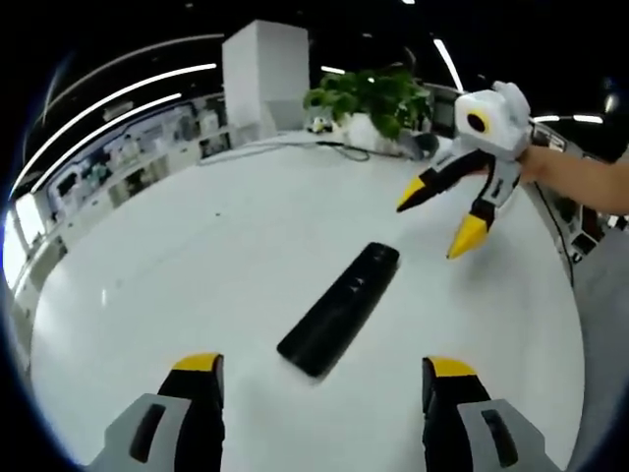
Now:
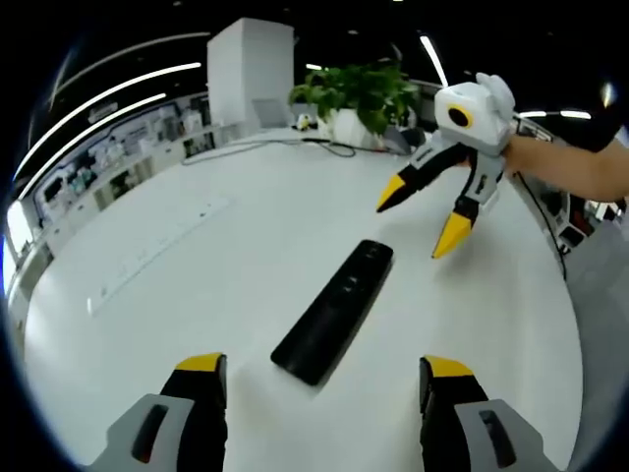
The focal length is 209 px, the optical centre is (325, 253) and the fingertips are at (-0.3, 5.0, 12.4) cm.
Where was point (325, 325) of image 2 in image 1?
[330, 320]
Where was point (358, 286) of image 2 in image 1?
[363, 286]
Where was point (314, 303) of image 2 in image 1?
[320, 300]
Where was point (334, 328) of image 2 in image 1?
[338, 324]
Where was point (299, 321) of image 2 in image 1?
[305, 316]
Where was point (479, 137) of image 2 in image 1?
[495, 142]
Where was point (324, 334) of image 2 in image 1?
[328, 329]
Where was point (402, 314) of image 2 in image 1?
[406, 314]
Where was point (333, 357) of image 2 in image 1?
[336, 351]
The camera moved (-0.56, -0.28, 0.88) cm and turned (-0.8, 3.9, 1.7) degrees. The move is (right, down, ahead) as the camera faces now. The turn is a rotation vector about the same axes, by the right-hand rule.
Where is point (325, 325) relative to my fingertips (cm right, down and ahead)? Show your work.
Match in image 1: (330, 320)
Lens distortion: small
Without the rotation = (330, 320) rotated by (0.8, -3.9, -1.7) degrees = (318, 317)
Parallax in y = 317 − 325 = -8 px, too small to triangulate
Depth ≈ 15.2 cm
Right of the camera ≈ 0.1 cm
Down from the camera ≈ 5.4 cm
Offset = (right, down, depth) − fingertips = (0.1, 5.4, 15.2) − (-0.3, 5.0, 12.4) = (0.4, 0.4, 2.8) cm
If I closed now, would that point be between the fingertips? no
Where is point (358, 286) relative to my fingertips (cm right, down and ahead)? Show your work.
Match in image 1: (363, 286)
Lens distortion: small
Without the rotation = (363, 286) rotated by (0.8, -3.9, -1.7) degrees = (349, 282)
Parallax in x = 349 − 358 = -9 px, too small to triangulate
Depth ≈ 17.9 cm
Right of the camera = (x − centre x) × depth ÷ focal length = (358 − 325) × 17.9 ÷ 209 = 2.8 cm
Down from the camera = (y − centre y) × depth ÷ focal length = (286 − 253) × 17.9 ÷ 209 = 2.8 cm
Offset = (right, down, depth) − fingertips = (2.8, 2.8, 17.9) − (-0.3, 5.0, 12.4) = (3.1, -2.2, 5.5) cm
If I closed now, would that point be between the fingertips? no
